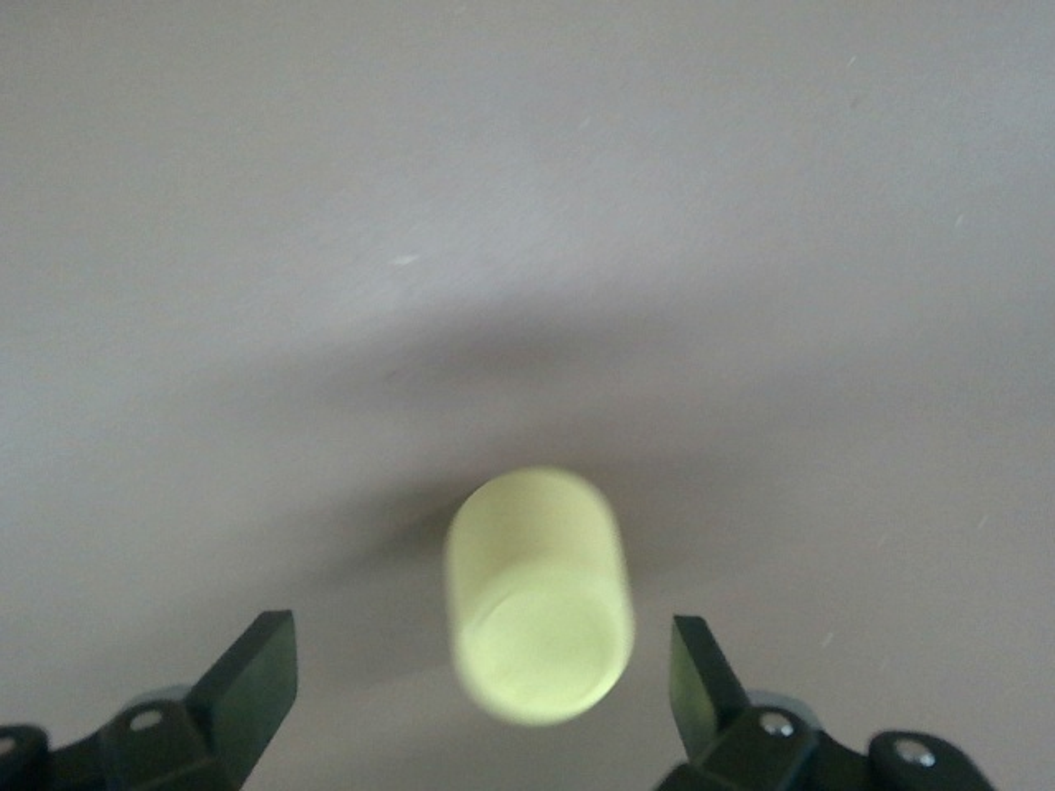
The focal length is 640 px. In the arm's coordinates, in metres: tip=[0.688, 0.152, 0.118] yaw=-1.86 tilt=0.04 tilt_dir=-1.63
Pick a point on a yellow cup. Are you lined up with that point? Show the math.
Yellow cup: at (539, 608)
Where the gripper would land: (492, 555)
Gap right in the image ≈ 0.015 m
Gap up in the image ≈ -0.012 m
Image right, in the arm's axes = (cos(yaw), sin(yaw)) = (cos(-1.86), sin(-1.86)) = (-0.285, -0.958)
Image up, in the arm's axes = (-sin(yaw), cos(yaw)) = (0.958, -0.285)
Move = gap right * image right + gap up * image up = 0.015 * (-0.285, -0.958) + (-0.012) * (0.958, -0.285) = (-0.016, -0.011) m
New position = tip + move = (0.688, 0.152) + (-0.016, -0.011) = (0.672, 0.141) m
Distance to move = sqrt((-0.016)^2 + (-0.011)^2) = 0.019 m
Lined up (within 0.02 m)? 0.019 < 0.02, so yes
